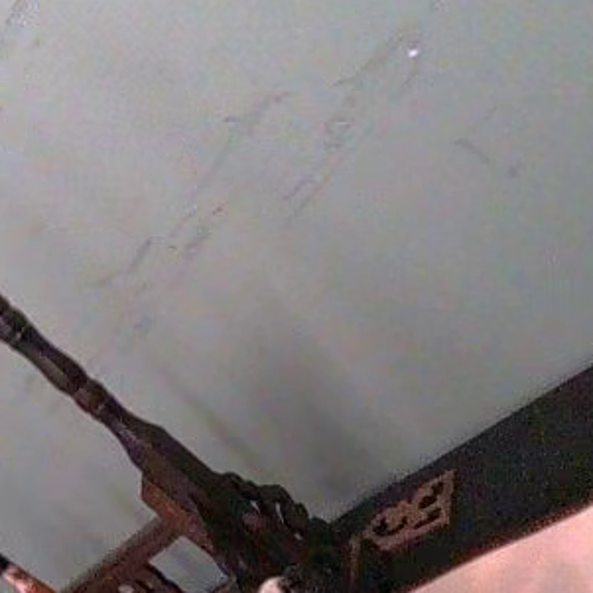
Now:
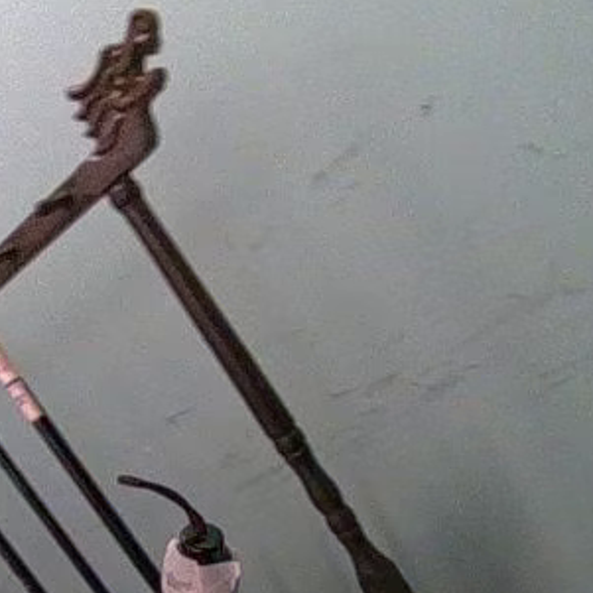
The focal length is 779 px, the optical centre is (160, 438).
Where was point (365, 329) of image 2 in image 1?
[103, 202]
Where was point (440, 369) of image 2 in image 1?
[188, 222]
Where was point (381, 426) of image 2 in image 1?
[156, 302]
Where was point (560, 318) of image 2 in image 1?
[280, 130]
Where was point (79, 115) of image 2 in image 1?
out of view
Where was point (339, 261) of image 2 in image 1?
[52, 134]
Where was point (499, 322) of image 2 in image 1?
[225, 153]
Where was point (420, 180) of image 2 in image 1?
[96, 18]
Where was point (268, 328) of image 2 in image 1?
[13, 229]
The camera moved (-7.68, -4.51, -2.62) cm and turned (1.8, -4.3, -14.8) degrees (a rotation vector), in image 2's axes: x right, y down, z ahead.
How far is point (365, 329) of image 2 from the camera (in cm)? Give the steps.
Match in image 1: (103, 202)
Lens distortion: small
Without the rotation = (103, 202) rotated by (-1.8, 4.3, 14.8) degrees = (220, 229)
Disparity in x = 220 − 365 = -145 px
Pixels from centre = 220 − 160 = 60 px
Depth = (focal length × move right − pixels from centre × move ahead) / disparity = (779 × (-7.68) − 60 × (-2.62)) / (-145) = (-5982.72 − (-157.2)) / (-145) = -5825.52 / (-145) = 40.2 cm
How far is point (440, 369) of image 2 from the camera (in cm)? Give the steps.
Match in image 1: (188, 222)
Lens distortion: small
Without the rotation = (188, 222) rotated by (-1.8, 4.3, 14.8) degrees = (297, 268)
Disparity in x = 297 − 440 = -143 px
Pixels from centre = 297 − 160 = 137 px
Depth = (focal length × move right − pixels from centre × move ahead) / disparity = (779 × (-7.68) − 137 × (-2.62)) / (-143) = (-5982.72 − (-358.94)) / (-143) = -5623.78 / (-143) = 39.3 cm
